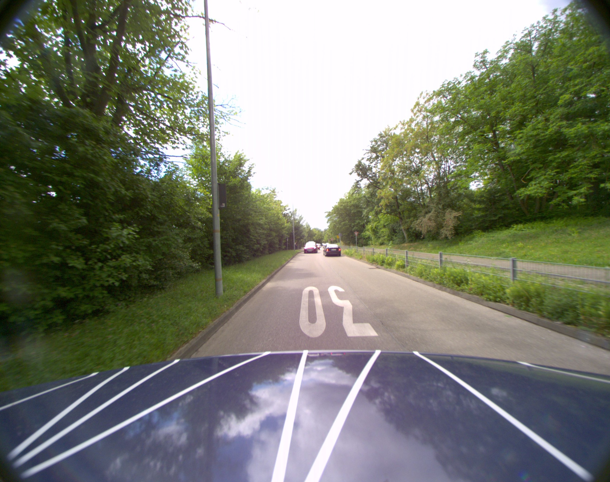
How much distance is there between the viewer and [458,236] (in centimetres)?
2175

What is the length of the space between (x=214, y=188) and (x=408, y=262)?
28.9ft

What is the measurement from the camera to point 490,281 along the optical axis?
16.8 ft

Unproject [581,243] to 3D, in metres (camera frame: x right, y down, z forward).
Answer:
(13.38, 0.01, 10.41)

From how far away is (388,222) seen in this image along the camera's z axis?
33.3 m

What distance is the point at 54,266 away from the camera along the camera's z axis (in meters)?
3.07

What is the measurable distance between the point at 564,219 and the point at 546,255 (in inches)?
345

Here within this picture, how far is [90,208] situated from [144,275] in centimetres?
153

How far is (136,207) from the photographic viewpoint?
4547 millimetres

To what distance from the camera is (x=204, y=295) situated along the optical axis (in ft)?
19.7

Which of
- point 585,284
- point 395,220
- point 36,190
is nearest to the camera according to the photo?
point 36,190

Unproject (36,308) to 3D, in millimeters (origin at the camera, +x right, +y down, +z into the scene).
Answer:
(-3744, 900, 2970)

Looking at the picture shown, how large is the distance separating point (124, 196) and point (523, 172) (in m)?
24.0

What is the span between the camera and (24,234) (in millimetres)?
2757

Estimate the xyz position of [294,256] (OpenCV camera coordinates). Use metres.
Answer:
(-1.26, 1.46, 23.55)

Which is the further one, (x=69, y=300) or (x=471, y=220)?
(x=471, y=220)

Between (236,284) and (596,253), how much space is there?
15.1 metres

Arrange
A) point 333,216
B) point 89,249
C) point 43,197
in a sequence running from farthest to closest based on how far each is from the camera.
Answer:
point 333,216 → point 89,249 → point 43,197

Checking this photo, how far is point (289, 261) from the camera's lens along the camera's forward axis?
1748 cm

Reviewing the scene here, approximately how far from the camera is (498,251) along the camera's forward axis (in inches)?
521

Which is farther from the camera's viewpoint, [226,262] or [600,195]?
[600,195]

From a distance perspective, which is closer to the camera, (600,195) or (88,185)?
(88,185)

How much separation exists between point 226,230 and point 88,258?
8.17m
